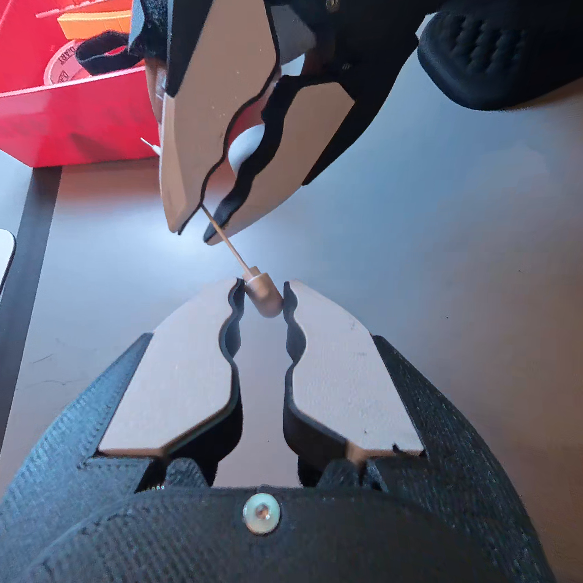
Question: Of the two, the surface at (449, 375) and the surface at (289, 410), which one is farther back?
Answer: My answer is the surface at (449, 375).

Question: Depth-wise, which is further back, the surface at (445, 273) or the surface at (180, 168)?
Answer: the surface at (445, 273)

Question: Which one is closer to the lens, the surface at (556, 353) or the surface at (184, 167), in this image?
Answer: The closer one is the surface at (184, 167).

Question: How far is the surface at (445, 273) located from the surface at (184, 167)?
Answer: Around 21.2 cm.

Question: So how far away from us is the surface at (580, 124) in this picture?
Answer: It's roughly 27.5 cm from the lens.

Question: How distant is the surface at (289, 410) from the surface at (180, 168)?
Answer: The distance is about 10.2 cm.

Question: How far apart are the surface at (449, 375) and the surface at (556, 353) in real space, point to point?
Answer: Close to 6.9 cm.

